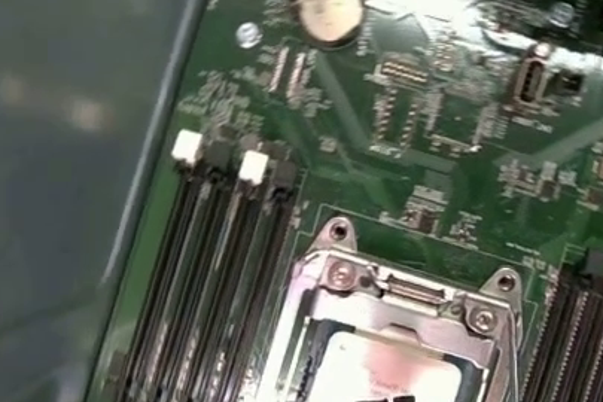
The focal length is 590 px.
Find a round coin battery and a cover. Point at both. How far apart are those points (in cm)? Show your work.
Round coin battery: at (329, 6), depth ≈ 18.4 cm
Cover: at (395, 294), depth ≈ 18.4 cm
Difference in the image plane ≈ 9.2 cm
Depth difference = 18.4 − 18.4 = 0.0 cm
Total distance = √(difference in the image plane² + depth difference²) = √(9.2² + 0.0²) = 9.2 cm
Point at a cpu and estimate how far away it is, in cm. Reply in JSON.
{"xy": [365, 368], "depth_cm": 18.2}
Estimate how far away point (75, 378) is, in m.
0.184
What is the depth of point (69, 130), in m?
0.136
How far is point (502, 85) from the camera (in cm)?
19.0
